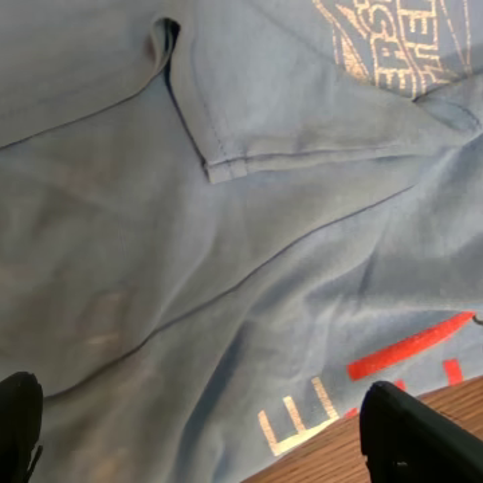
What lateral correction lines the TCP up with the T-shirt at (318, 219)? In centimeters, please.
right by 4.7 centimeters
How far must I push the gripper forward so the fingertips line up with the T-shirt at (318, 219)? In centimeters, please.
9.4 centimeters
